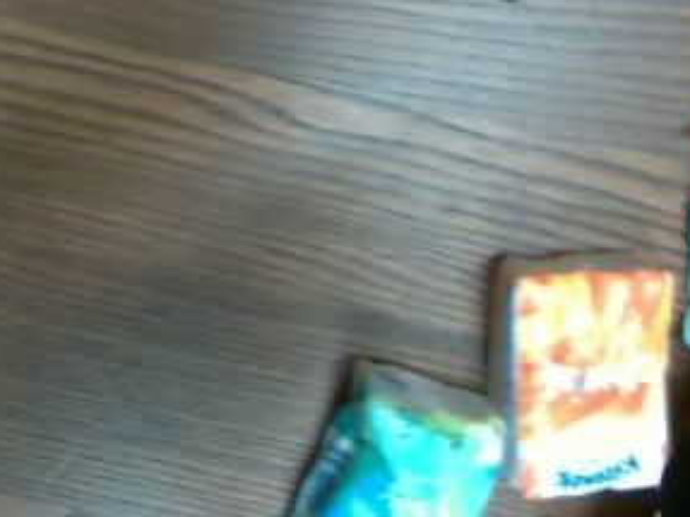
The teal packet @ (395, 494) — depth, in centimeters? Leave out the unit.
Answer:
24.0
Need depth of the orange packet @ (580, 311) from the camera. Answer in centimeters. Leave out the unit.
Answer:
24.4
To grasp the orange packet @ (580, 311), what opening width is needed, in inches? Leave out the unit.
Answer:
2.1
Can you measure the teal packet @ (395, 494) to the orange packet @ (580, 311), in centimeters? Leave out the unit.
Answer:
8.1
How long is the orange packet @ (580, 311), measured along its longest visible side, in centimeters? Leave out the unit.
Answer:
7.6
